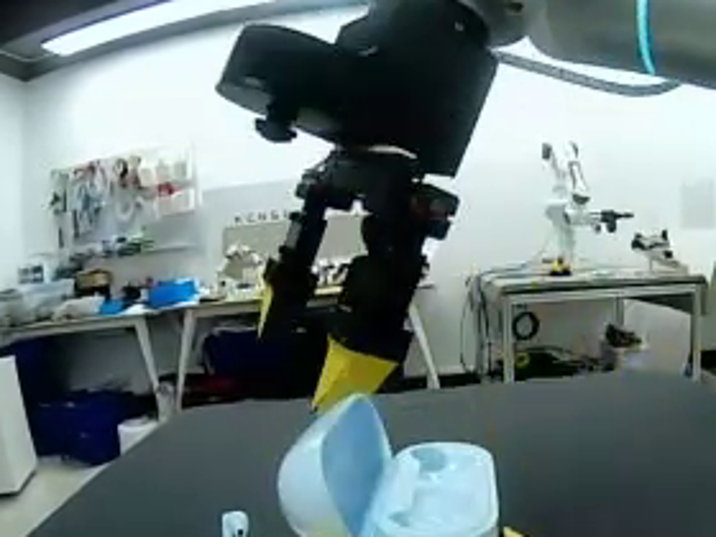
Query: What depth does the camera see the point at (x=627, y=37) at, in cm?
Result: 25.8
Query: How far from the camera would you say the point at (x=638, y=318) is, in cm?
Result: 290.3
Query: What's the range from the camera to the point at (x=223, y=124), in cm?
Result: 320.5
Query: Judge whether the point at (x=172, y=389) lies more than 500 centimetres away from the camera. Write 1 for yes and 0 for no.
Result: 0
